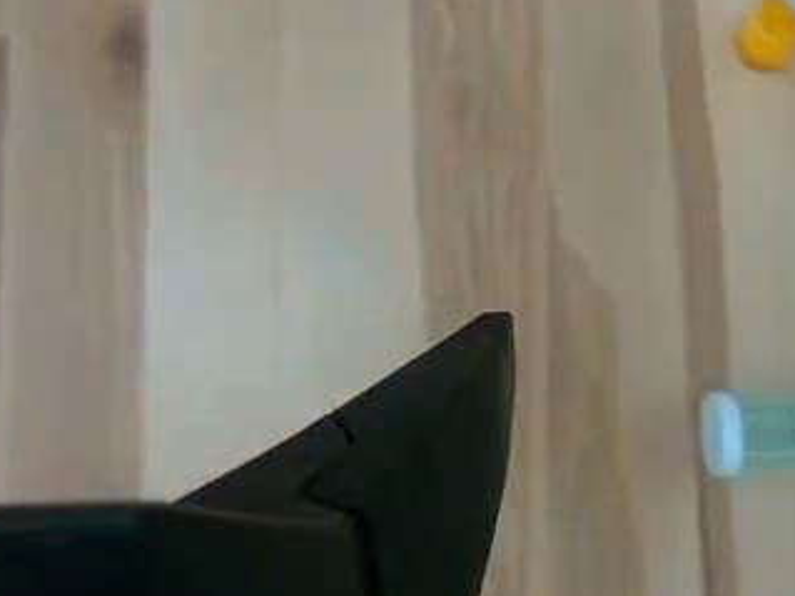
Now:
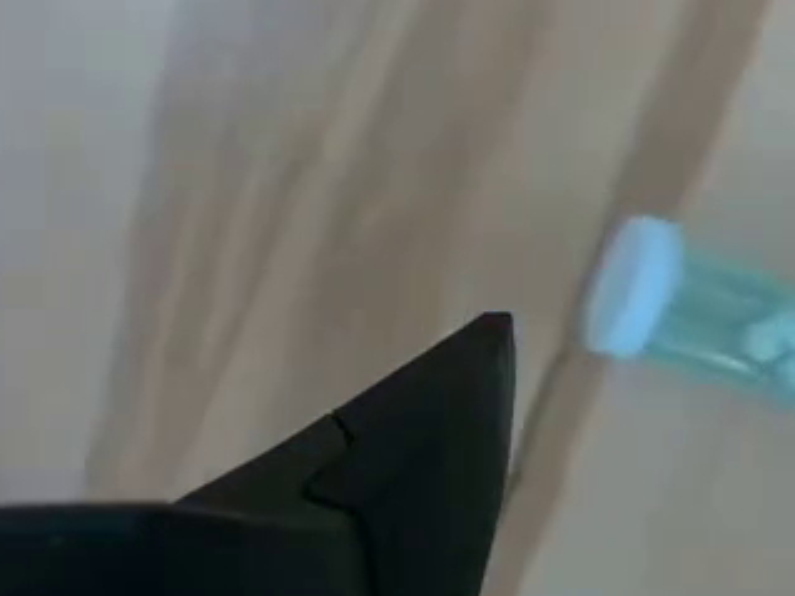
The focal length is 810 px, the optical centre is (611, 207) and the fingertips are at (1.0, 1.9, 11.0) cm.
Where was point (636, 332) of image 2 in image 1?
[734, 456]
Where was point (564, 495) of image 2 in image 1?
[740, 574]
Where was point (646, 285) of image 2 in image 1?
[729, 428]
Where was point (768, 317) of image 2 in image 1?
out of view
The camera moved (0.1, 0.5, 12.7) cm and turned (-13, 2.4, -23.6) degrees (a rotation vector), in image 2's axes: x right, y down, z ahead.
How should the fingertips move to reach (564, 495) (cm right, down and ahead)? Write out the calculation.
In image 1: (740, 574)
Lens distortion: small
Without the rotation = (740, 574) rotated by (13, -2.4, 23.6) degrees = (588, 386)
Parallax in y = 386 - 495 = -109 px
Pixels from centre = 386 - 207 = 179 px
Depth = (focal length * move down - pixels from centre * move ahead) / parallax = (810 * 0.5 - 179 * 12.7) / (-109) = (405 - 2273.3) / (-109) = -1868.3 / (-109) = 17.1 cm
Right of the camera = (x - centre x) * depth / focal length = (564 - 611) * 17.1 / 810 = -1.0 cm
Down from the camera = (y - centre y) * depth / focal length = (495 - 207) * 17.1 / 810 = 6.1 cm
From the fingertips = (right, down, depth) - fingertips = (-1.0, 6.1, 17.1) - (1.0, 1.9, 11.0) = (-2.0, 4.2, 6.1) cm
Between the fingers? no
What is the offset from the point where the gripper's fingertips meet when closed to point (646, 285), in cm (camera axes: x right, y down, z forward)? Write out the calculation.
In image 1: (729, 428)
Lens distortion: small
Without the rotation = (729, 428) rotated by (13, -2.4, 23.6) degrees = (634, 264)
Parallax in y = 264 - 285 = -21 px
Pixels from centre = 264 - 207 = 57 px
Depth = (focal length * move down - pixels from centre * move ahead) / parallax = (810 * 0.5 - 57 * 12.7) / (-21) = (405 - 723.9) / (-21) = -318.9 / (-21) = 15.2 cm
Right of the camera = (x - centre x) * depth / focal length = (646 - 611) * 15.2 / 810 = 0.7 cm
Down from the camera = (y - centre y) * depth / focal length = (285 - 207) * 15.2 / 810 = 1.5 cm
From the fingertips = (right, down, depth) - fingertips = (0.7, 1.5, 15.2) - (1.0, 1.9, 11.0) = (-0.3, -0.4, 4.2) cm
Between the fingers? no
